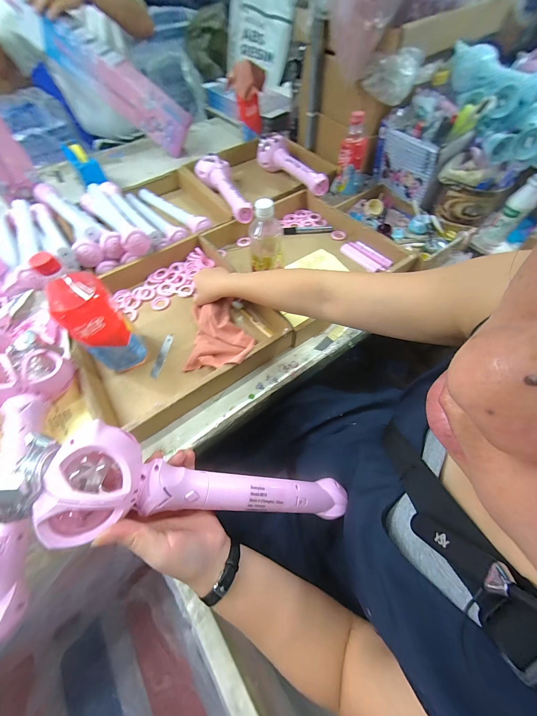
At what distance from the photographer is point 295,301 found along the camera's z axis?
394 mm

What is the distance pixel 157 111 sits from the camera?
0.818m

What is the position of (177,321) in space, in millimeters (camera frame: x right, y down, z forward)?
(-193, -79, 540)

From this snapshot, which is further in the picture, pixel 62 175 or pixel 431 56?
pixel 62 175

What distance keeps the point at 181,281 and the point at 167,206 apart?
290mm

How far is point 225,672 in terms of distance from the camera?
0.876 feet

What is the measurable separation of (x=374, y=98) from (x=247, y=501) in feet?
2.930

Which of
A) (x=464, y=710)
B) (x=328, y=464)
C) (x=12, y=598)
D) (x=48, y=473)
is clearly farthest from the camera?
(x=328, y=464)

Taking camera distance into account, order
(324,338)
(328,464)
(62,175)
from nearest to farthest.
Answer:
(328,464) < (324,338) < (62,175)

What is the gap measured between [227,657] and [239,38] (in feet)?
7.135

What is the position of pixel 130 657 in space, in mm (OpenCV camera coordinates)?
(-296, 643, 542)

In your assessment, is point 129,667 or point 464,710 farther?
point 129,667

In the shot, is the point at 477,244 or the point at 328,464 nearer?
the point at 328,464

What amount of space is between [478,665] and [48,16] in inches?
53.09

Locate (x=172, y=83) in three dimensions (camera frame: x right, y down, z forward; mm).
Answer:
(-569, -1637, 1505)

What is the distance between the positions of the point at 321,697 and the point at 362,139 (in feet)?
3.081

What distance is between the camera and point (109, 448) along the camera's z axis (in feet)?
0.736

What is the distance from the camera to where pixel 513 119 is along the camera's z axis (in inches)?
22.47

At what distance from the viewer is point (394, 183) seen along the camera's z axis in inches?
27.18

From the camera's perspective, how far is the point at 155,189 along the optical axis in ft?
2.625

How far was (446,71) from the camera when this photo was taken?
0.605 metres

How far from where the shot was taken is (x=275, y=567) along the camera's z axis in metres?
0.289

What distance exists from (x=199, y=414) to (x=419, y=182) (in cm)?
76.1
